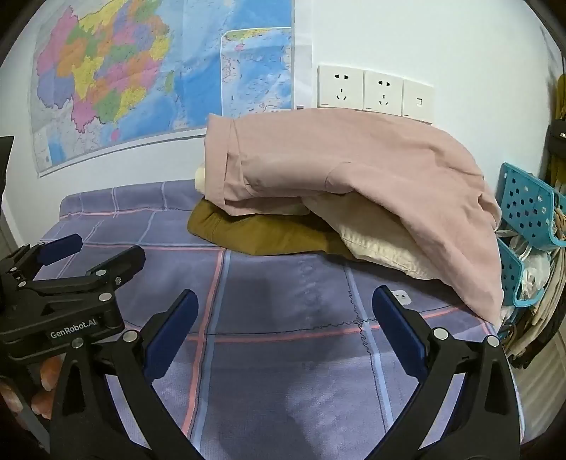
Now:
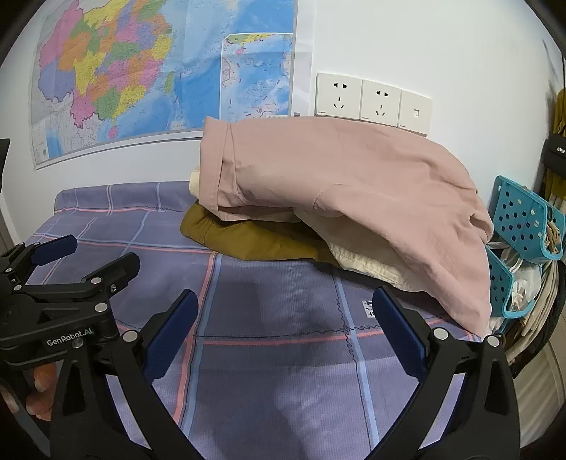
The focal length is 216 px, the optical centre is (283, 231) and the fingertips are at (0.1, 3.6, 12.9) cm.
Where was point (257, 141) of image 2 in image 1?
[262, 133]
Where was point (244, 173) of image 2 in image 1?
[251, 163]
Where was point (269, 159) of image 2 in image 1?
[275, 150]
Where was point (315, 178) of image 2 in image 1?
[323, 159]
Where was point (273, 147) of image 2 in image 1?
[279, 138]
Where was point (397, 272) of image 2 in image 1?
[410, 259]
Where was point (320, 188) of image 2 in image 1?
[330, 165]
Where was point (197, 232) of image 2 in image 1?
[204, 229]
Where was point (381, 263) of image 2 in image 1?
[394, 249]
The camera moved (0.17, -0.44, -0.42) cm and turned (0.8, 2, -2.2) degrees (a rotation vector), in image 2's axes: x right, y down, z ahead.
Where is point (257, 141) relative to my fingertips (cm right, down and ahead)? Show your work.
Same point in image 1: (262, 133)
Lens distortion: small
Without the rotation = (262, 133) rotated by (-0.8, -2, 2.2) degrees = (258, 135)
Shift in y = 135 - 141 = -6 px, too small to triangulate
Depth by eye ≈ 27.5 cm
Right of the camera ≈ -3.5 cm
Down from the camera ≈ -12.2 cm
Offset = (right, down, depth) - fingertips = (-3.5, -12.2, 27.5) - (0.1, 3.6, 12.9) = (-3.6, -15.8, 14.6) cm
Is that point where the fingertips would close? no
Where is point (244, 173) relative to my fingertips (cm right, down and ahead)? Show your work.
Same point in image 1: (251, 163)
Lens distortion: small
Without the rotation = (251, 163) rotated by (-0.8, -2, 2.2) degrees = (246, 165)
Shift in y = 165 - 173 = -8 px, too small to triangulate
Depth by eye ≈ 24.0 cm
Right of the camera ≈ -4.5 cm
Down from the camera ≈ -6.7 cm
Offset = (right, down, depth) - fingertips = (-4.5, -6.7, 24.0) - (0.1, 3.6, 12.9) = (-4.6, -10.3, 11.1) cm
Is that point where the fingertips would close? no
